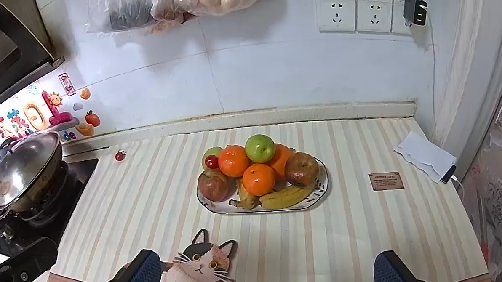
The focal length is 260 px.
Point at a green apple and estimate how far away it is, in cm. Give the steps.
Location: (260, 147)
Edge pixels: (244, 148), (275, 148)
Size in the image = 275 - 244 = 31 px
Real size: about 5.6 cm
Distance = focal length * real size / size in the image = 260 * 5.6 / 31 = 47.0 cm
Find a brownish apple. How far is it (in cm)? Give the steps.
Location: (302, 168)
Edge pixels: (286, 162), (316, 177)
Size in the image = sqrt((316 - 286)^2 + (177 - 162)^2) = 34 px
Real size: about 6.1 cm
Distance = focal length * real size / size in the image = 260 * 6.1 / 34 = 46.6 cm
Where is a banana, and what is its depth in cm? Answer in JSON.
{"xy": [283, 198], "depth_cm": 48.3}
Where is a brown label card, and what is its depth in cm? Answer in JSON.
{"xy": [391, 179], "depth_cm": 52.8}
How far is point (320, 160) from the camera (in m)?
0.594
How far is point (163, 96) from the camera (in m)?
0.656
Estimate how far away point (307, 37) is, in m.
0.533
